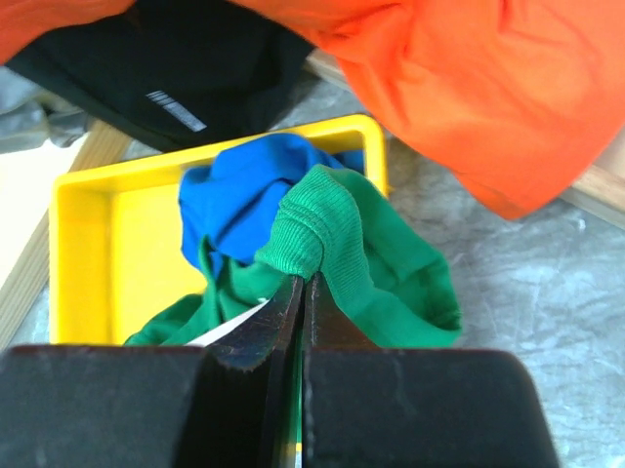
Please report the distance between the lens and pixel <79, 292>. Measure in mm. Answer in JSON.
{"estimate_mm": 427}
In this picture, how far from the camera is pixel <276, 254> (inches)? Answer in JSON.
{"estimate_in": 5.4}
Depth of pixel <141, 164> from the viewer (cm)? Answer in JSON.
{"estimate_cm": 36.6}
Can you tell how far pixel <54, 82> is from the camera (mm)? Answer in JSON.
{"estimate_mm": 241}
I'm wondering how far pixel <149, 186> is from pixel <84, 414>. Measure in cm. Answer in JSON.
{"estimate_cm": 44.3}
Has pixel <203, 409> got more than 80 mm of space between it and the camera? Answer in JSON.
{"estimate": false}
